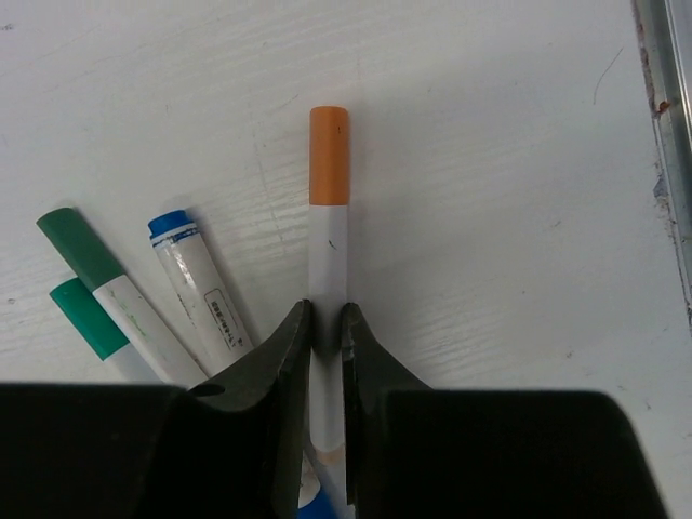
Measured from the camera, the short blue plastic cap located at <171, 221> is 136mm away.
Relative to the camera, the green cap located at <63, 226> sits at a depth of 146mm.
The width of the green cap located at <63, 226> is 13mm.
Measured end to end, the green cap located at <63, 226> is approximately 31mm.
